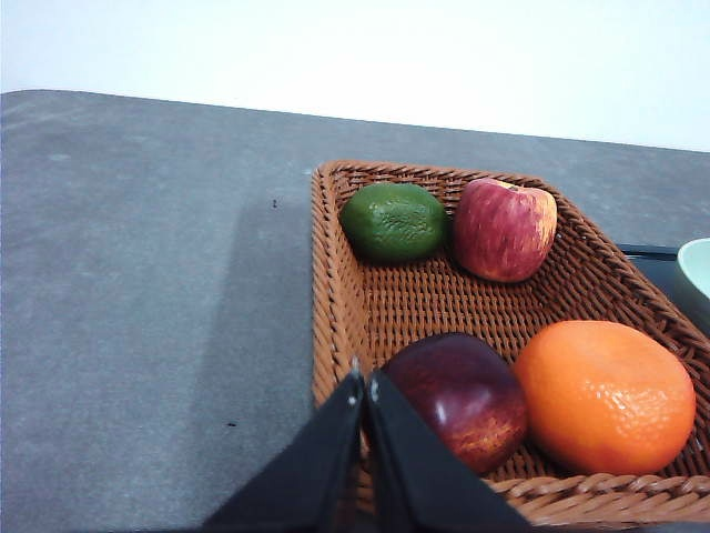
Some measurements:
Tell me how far it is between the green fruit @ (394,221) and the red apple @ (505,228). Measure in m. Just the number. Answer: 0.074
If I'm looking through this camera, how far away is the red apple @ (505,228) in m? Just the number. Answer: 0.336
camera to point (208,495) distance pls
Measure in m. Just the number. Answer: 0.223
Estimate how far from the lens the dark red fruit @ (466,400) is. Measure in m. Just the number. Answer: 0.197
